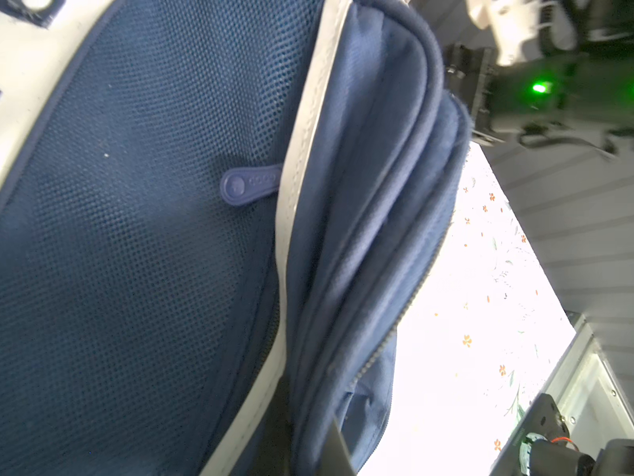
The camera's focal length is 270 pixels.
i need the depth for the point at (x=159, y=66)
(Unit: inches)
4
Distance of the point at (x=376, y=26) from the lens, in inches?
3
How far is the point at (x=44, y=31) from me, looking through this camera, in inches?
4
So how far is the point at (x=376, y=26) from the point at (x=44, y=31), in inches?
5
